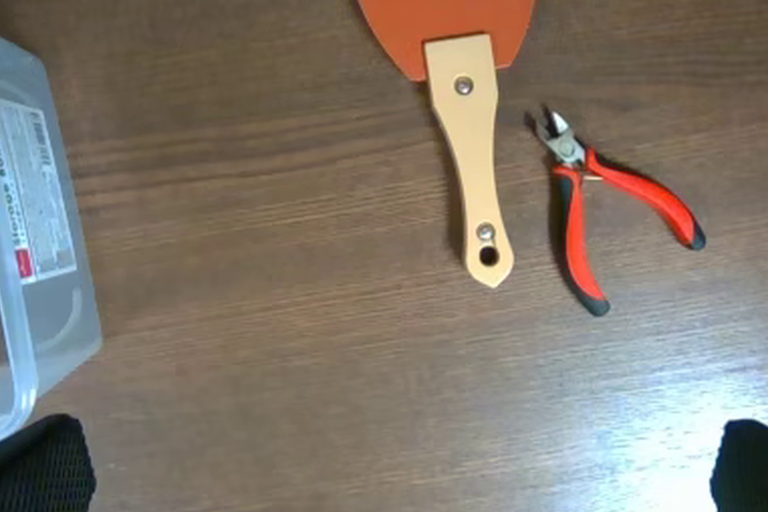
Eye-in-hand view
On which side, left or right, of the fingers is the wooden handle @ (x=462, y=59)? Right.
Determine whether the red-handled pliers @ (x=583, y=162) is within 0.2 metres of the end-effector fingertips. No.
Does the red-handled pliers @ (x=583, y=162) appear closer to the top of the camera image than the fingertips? Yes.
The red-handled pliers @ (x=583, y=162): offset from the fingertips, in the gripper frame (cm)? 10 centimetres right, 5 centimetres down and 26 centimetres forward.
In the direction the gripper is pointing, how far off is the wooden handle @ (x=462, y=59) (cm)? 27 centimetres.
